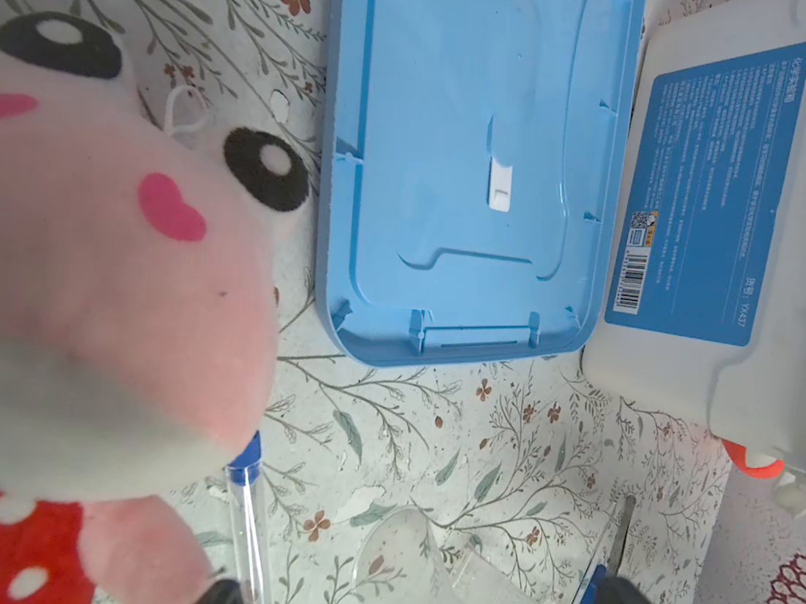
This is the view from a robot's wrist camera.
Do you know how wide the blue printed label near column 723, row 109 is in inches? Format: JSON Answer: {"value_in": 3.9}
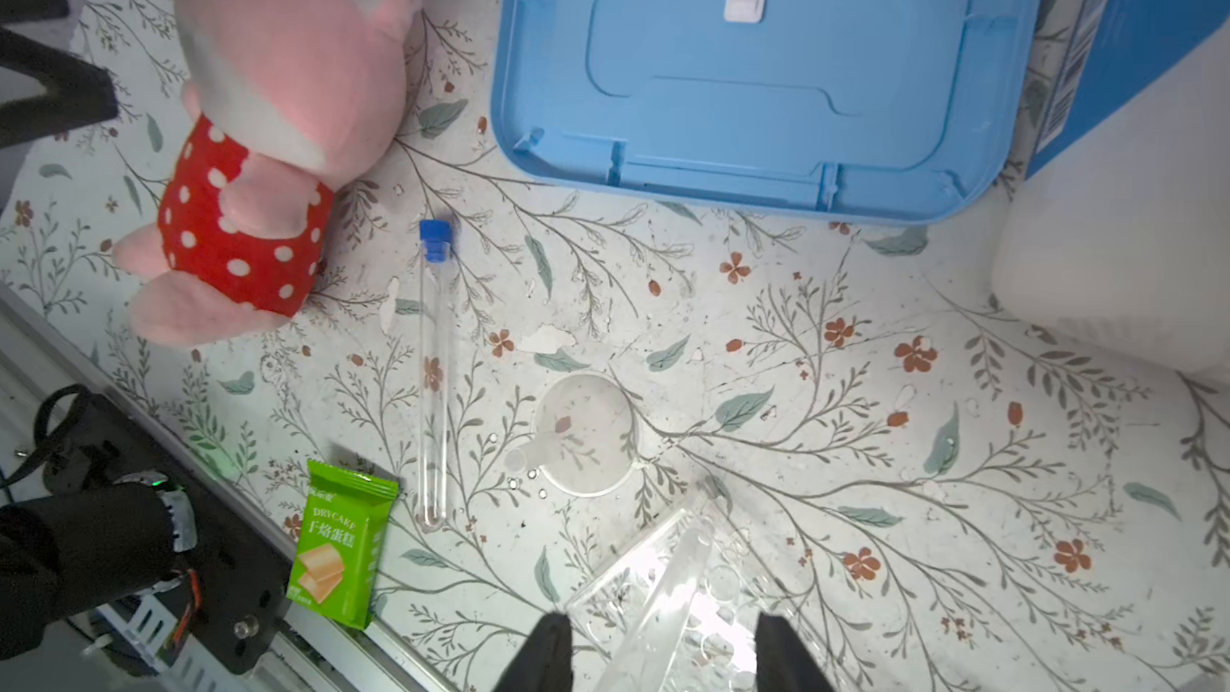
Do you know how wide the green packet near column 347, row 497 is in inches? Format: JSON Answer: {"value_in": 1.8}
